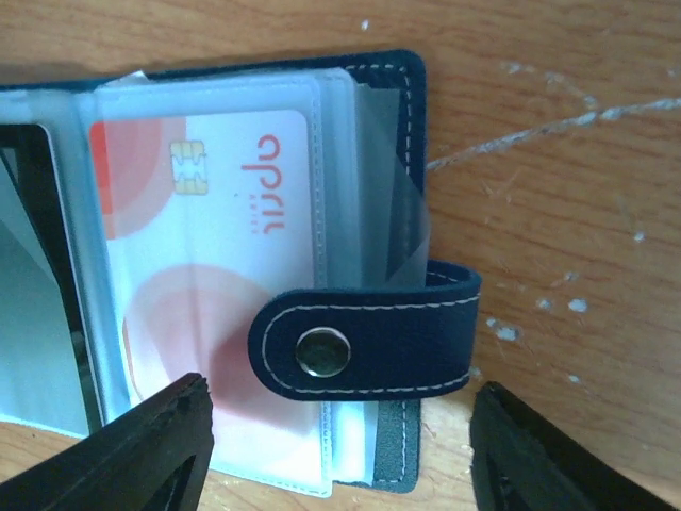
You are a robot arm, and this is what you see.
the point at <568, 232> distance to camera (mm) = 82
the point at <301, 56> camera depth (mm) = 87
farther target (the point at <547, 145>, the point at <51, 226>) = point at <51, 226>
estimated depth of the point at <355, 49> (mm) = 84
